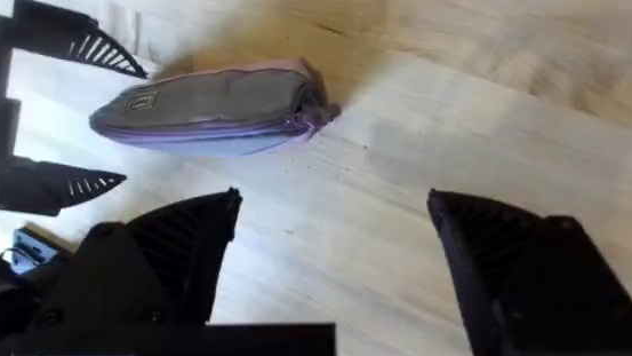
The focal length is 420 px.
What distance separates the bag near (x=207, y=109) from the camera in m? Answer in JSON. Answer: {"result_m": 0.369}
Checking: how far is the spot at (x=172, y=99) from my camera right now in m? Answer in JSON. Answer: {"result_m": 0.400}
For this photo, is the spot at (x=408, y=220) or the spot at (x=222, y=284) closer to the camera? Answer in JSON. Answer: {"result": "spot at (x=408, y=220)"}
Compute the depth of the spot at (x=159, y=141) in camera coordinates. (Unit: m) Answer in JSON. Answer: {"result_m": 0.373}
